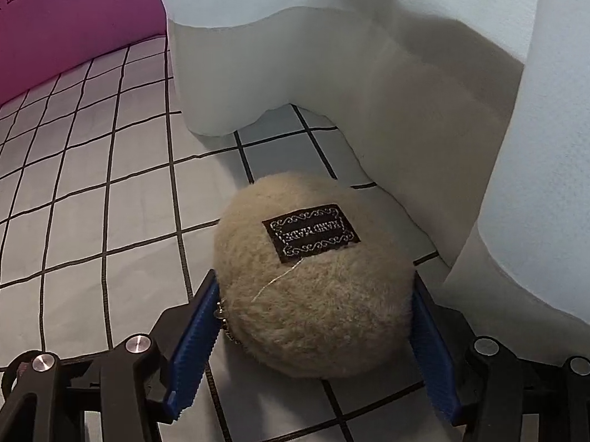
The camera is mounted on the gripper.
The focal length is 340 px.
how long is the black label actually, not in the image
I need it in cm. ~2.5 centimeters.
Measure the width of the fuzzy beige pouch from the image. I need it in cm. ~6.5 centimeters.
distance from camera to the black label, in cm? ~10.4 centimeters.
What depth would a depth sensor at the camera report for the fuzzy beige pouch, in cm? ~9.5 centimeters.
